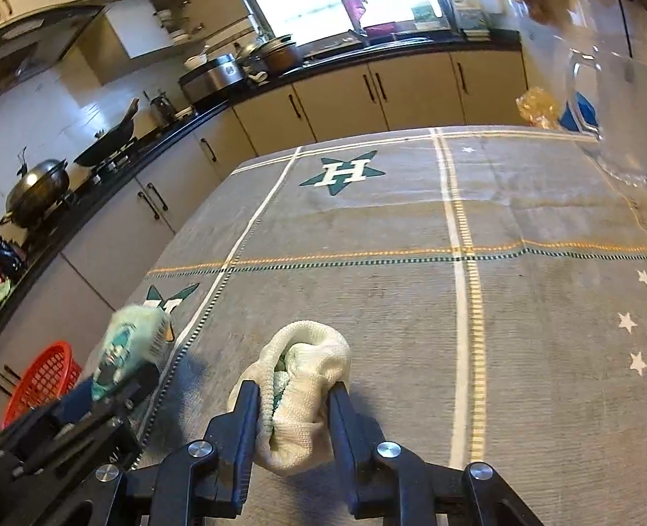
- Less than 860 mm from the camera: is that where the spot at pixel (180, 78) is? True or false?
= false
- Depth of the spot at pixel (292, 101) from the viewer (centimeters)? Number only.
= 136.6
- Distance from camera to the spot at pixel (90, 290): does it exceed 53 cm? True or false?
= true
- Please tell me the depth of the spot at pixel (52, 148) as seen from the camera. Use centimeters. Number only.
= 97.9
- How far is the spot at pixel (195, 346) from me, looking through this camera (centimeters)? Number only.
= 22.0
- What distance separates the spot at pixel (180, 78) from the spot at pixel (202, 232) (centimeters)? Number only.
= 152.0
